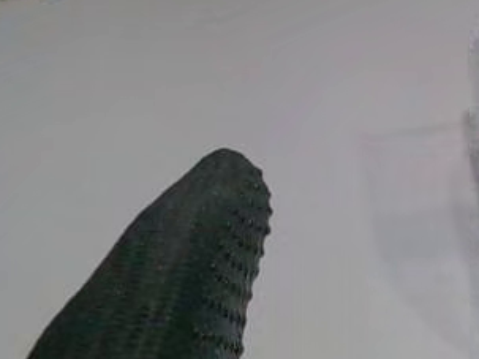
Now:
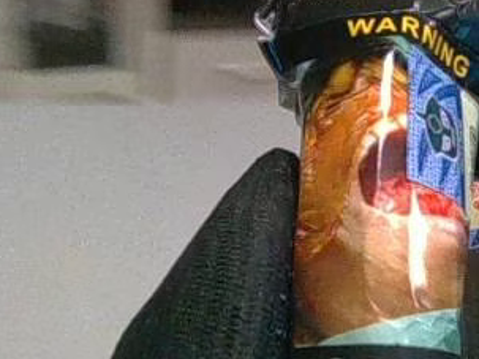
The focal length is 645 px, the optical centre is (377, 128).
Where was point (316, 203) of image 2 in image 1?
moved
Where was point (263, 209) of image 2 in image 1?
on the gripper
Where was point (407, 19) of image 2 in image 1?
out of view
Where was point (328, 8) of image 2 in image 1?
moved
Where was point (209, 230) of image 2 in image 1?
on the gripper
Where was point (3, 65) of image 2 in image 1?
out of view
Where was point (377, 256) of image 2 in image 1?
out of view
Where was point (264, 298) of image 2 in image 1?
on the gripper
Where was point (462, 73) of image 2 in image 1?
out of view
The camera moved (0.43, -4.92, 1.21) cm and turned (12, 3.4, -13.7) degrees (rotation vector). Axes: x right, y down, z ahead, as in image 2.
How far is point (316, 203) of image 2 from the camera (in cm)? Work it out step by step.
In image 1: it moved, so can't triangulate
Estimated depth ≈ 7.7 cm
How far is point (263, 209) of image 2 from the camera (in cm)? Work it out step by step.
In image 1: it moves with the camera, so can't triangulate
Estimated depth ≈ 7.6 cm
